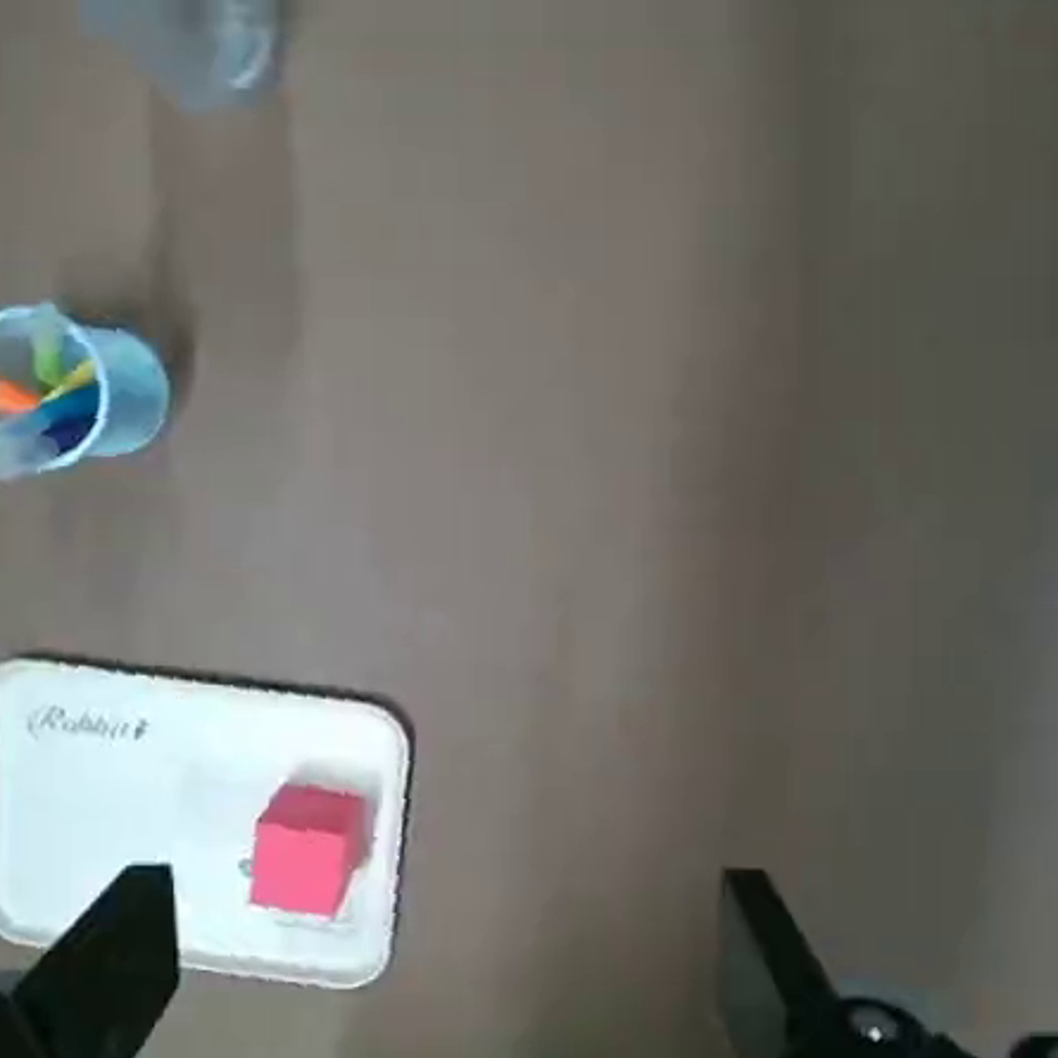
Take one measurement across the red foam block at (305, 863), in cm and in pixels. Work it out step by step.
Actual span ≈ 8.6 cm
Endpoints: (296, 915), (320, 786)
Span in pixels = √((320 - 296)² + (915 - 786)²) = 131 px
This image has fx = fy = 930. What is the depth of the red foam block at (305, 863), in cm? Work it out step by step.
Depth = focal length × actual span / span in pixels = 930 × 8.6 / 131 = 61.1 cm
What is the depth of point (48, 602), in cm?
64.2
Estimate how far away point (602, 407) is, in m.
0.601
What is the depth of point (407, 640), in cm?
63.6
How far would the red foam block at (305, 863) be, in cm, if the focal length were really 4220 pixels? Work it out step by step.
Depth = focal length × actual span / span in pixels = 4220 × 8.6 / 131 = 277.0 cm
